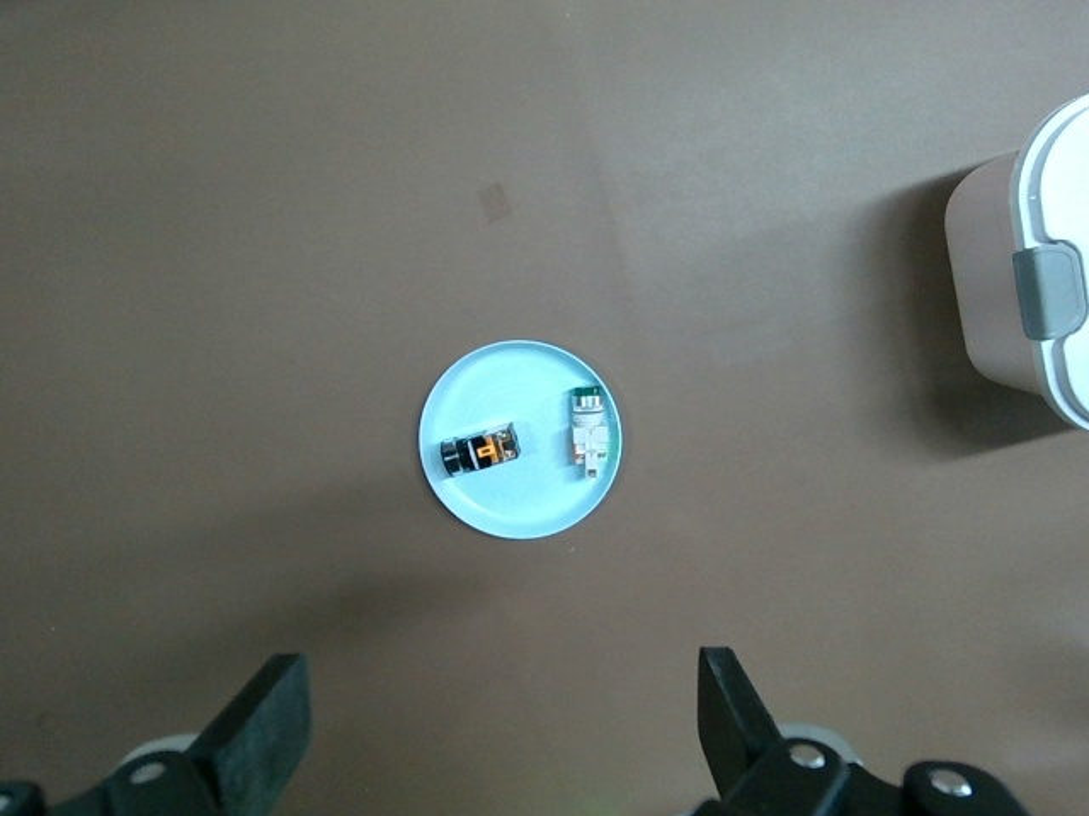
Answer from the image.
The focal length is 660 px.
1. Is the light blue plate located at (x=511, y=381) small enough across to fit between gripper fingers set to 3.4 in?
no
2. Using the orange switch located at (x=482, y=451) as the anchor, say whether the white lidded box located at (x=1037, y=274) is right or left of it in the image.
right
3. The light blue plate located at (x=511, y=381) doesn't move. Which way, right or left, does the white lidded box located at (x=1037, y=274) need to travel in the image to reach it?
left
4. Which vertical direction in the frame gets the orange switch located at (x=482, y=451) over to the white lidded box located at (x=1037, y=274)?
up
